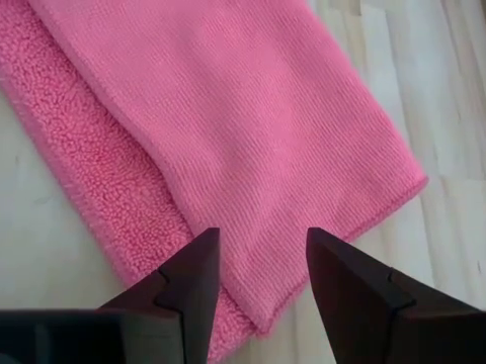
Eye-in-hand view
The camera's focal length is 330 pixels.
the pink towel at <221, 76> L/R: Left
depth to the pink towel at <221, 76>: 7 inches
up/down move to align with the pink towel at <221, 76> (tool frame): Up by 2 inches
